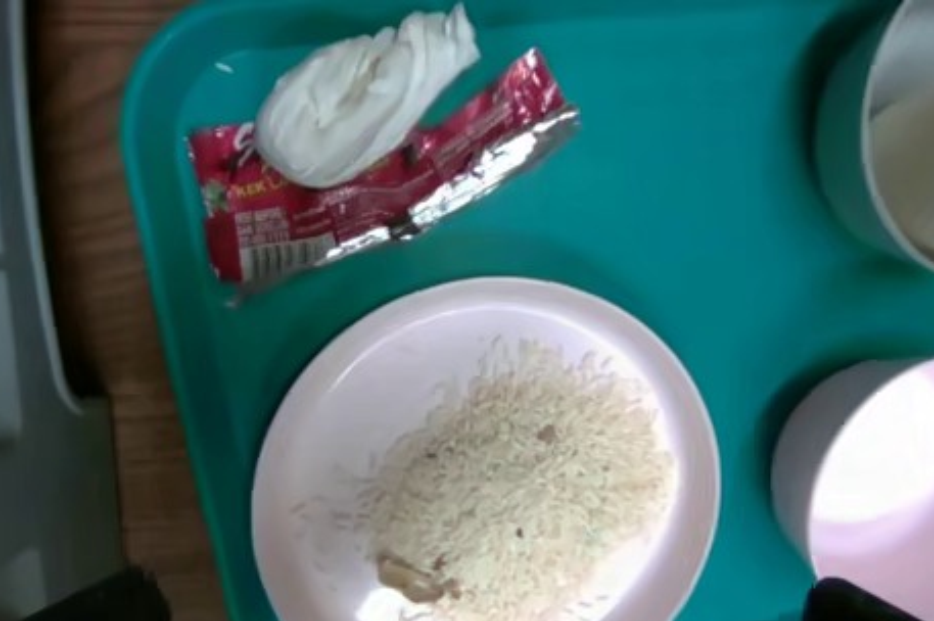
If the teal tray at (710, 268) were pushed to the right in the image, would it end up nearer the photo's centre?
A. yes
B. no
B
Should the camera swing left or right to carry the teal tray at (710, 268) away from the centre of the view?
A. left
B. right
A
